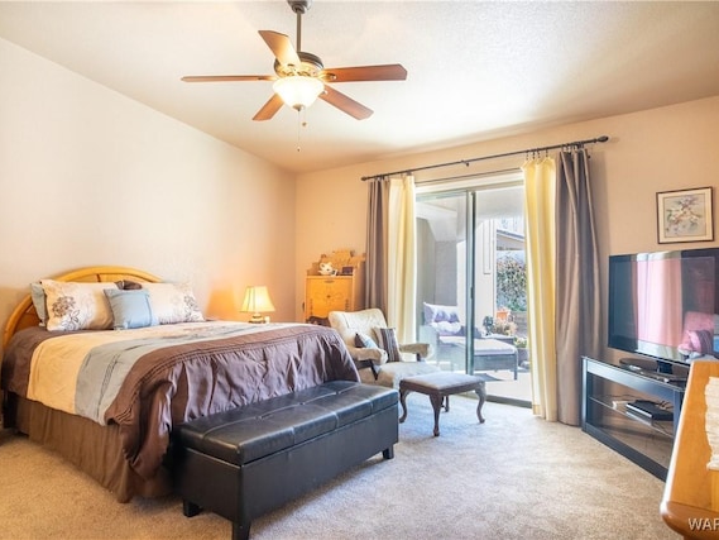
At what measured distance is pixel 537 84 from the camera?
3.20m

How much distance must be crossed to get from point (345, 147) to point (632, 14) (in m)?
2.93

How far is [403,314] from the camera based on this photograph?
489 cm

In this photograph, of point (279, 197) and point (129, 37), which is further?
point (279, 197)

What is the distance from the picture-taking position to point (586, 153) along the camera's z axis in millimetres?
3734

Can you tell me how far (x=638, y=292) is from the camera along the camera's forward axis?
3157 millimetres

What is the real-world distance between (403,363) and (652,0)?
3076 mm

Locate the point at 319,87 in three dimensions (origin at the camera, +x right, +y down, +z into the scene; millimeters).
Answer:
(-215, -963, 2275)

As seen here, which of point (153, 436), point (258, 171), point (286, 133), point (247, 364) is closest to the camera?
point (153, 436)

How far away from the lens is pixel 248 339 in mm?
2606

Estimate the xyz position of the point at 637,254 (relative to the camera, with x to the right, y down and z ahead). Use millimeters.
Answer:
(2036, -112, 3178)

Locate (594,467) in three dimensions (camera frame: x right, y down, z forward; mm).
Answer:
(1490, 1250, 2749)

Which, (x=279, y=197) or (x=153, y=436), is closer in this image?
(x=153, y=436)

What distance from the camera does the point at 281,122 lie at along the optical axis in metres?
4.18

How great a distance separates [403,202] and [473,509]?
3.34m

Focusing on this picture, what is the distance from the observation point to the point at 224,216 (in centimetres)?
485

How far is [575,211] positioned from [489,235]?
102 centimetres

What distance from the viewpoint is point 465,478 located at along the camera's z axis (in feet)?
8.37

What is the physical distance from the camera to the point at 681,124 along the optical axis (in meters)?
3.38

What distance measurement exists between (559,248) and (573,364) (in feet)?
3.27

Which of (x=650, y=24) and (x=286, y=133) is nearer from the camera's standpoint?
(x=650, y=24)

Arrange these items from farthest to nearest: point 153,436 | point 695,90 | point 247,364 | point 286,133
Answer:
point 286,133
point 695,90
point 247,364
point 153,436

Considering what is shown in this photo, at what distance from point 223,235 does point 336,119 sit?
185cm
